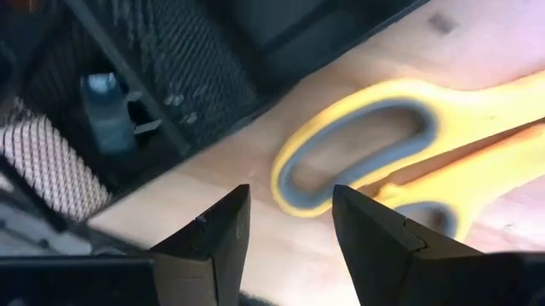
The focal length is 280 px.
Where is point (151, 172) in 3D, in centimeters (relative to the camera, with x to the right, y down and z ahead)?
(-4.9, 0.9, 11.4)

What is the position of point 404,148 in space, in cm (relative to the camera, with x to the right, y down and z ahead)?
(4.1, -0.1, 8.4)

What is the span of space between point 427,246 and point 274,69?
62 millimetres

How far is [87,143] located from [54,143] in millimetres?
17

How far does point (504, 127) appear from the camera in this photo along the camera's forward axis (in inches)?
2.94

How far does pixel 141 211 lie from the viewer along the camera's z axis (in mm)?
127

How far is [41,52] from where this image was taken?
9.5 centimetres

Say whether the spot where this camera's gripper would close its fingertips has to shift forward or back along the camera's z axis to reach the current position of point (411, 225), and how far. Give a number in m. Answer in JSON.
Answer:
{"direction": "back", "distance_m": 0.037}

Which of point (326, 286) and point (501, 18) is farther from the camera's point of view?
point (326, 286)

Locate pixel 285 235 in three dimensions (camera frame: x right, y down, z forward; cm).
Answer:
(0.6, 3.3, 11.1)

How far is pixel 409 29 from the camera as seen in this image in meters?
0.07

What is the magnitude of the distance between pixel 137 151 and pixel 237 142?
42 millimetres

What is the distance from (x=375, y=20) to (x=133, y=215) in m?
0.13

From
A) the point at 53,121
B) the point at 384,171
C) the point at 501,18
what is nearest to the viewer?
the point at 501,18

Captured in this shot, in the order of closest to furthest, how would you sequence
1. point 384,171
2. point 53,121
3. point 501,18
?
point 501,18, point 384,171, point 53,121

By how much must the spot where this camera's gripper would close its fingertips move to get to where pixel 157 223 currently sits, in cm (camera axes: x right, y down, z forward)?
(-6.3, 1.5, 1.9)

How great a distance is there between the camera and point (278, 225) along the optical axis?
0.11 metres

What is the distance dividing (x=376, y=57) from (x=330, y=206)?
0.05 metres

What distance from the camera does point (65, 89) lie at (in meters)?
0.10

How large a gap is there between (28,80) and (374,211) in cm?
13.0

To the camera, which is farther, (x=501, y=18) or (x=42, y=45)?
(x=42, y=45)

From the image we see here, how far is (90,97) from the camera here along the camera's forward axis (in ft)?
0.31

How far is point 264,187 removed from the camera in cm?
10.4

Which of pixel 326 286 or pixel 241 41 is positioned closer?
pixel 241 41

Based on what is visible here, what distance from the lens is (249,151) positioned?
0.326 feet

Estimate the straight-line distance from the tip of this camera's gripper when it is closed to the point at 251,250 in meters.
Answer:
0.03

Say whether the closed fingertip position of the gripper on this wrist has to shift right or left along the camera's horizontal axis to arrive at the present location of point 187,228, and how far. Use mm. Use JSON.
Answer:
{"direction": "left", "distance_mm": 32}
